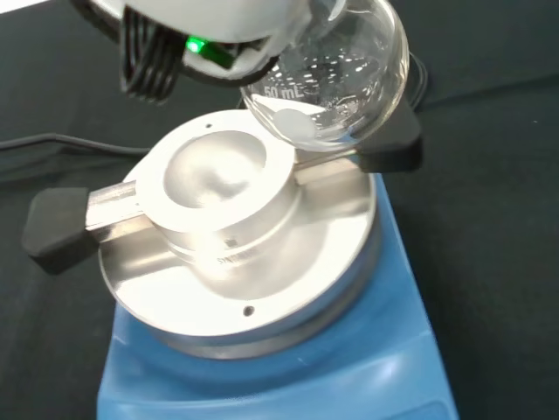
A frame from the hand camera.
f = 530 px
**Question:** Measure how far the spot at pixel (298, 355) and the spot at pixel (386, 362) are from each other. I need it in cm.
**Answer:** 4.0

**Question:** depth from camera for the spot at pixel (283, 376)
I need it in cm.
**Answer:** 23.8

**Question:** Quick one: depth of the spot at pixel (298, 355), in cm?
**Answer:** 24.5

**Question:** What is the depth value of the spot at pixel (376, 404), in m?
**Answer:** 0.223

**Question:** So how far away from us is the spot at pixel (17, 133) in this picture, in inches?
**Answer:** 20.0

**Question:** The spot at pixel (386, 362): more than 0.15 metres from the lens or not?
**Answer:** Yes

